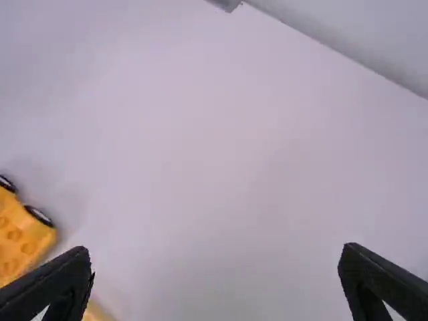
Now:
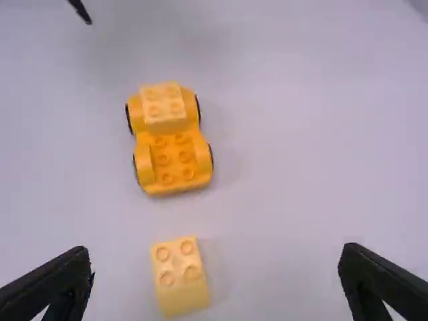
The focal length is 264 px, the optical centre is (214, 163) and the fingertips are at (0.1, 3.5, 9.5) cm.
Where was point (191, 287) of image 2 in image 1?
out of view
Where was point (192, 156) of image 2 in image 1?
[19, 231]
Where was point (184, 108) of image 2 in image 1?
out of view
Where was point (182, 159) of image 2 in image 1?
[13, 239]
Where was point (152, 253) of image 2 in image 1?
out of view
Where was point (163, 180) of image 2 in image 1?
[7, 270]
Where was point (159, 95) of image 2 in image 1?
out of view
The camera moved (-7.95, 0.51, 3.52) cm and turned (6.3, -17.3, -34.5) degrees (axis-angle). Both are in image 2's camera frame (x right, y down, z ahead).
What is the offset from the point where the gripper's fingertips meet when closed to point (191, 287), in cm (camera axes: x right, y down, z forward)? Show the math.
Same point in image 1: out of view, so can't triangulate
Depth ≈ 16.7 cm
Right of the camera = (x − centre x) × depth ÷ focal length = (191 − 214) × 16.7 ÷ 264 = -1.5 cm
Down from the camera = (y − centre y) × depth ÷ focal length = (287 − 163) × 16.7 ÷ 264 = 7.8 cm
Offset = (right, down, depth) − fingertips = (-1.5, 7.8, 16.7) − (0.1, 3.5, 9.5) = (-1.6, 4.3, 7.2) cm
Between the fingers? no
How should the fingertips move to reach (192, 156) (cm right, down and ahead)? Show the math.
Same point in image 1: (19, 231)
Lens distortion: small
Without the rotation = (19, 231) rotated by (-6.3, 17.3, 34.5) degrees = (107, 163)
Disparity in x = 107 − 192 = -85 px
Pixels from centre = 107 − 214 = -107 px
Depth = (focal length × move right − pixels from centre × move ahead) ÷ disparity = (264 × (-7.95) − (-107) × 3.52) ÷ (-85) = (-2098.8 − (-376.64)) ÷ (-85) = -1722.16 ÷ (-85) = 20.3 cm
Right of the camera = (x − centre x) × depth ÷ focal length = (192 − 214) × 20.3 ÷ 264 = -1.7 cm
Down from the camera = (y − centre y) × depth ÷ focal length = (156 − 163) × 20.3 ÷ 264 = -0.5 cm
Offset = (right, down, depth) − fingertips = (-1.7, -0.5, 20.3) − (0.1, 3.5, 9.5) = (-1.8, -4.0, 10.8) cm
Between the fingers? no
